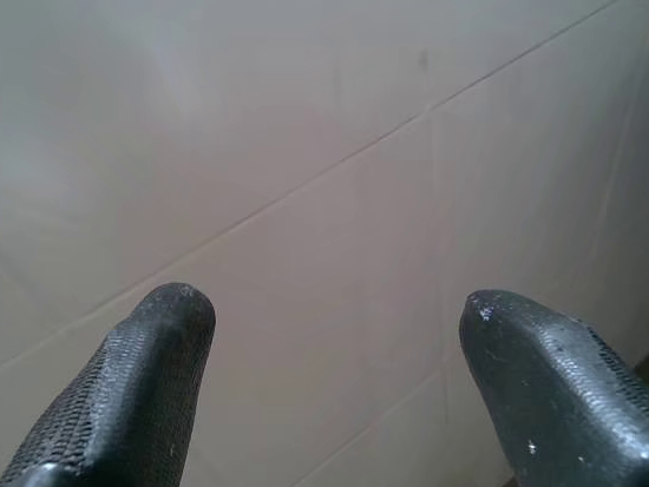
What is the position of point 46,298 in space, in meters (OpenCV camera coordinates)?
(-0.115, 0.023, 0.191)

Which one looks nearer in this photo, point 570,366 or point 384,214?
point 570,366

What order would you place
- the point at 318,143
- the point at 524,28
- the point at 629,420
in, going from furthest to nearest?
the point at 524,28, the point at 318,143, the point at 629,420

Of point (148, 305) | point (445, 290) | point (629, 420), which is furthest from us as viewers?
point (445, 290)

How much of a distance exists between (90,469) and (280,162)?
180 millimetres

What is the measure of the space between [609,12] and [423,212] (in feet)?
0.55

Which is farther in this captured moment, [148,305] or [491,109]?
[491,109]

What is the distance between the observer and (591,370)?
0.07m

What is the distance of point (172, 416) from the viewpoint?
0.228 ft

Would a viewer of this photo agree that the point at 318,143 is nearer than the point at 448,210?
Yes

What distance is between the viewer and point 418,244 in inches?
12.12

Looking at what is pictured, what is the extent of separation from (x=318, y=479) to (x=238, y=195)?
0.27 meters

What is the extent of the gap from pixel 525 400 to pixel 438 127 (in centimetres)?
21.4

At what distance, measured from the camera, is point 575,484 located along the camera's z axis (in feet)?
0.20

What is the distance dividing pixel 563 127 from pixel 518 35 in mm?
93

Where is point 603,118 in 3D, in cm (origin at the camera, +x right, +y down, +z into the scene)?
(20.2, -9.0, 35.1)

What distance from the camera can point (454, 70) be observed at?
25.2 centimetres

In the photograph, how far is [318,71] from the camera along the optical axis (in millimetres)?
208

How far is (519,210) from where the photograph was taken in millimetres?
352

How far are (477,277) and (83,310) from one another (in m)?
0.27

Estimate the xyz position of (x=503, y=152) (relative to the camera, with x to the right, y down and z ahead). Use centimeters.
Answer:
(11.4, -5.8, 31.0)

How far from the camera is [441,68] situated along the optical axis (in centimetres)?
24.7

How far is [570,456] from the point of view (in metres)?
0.06
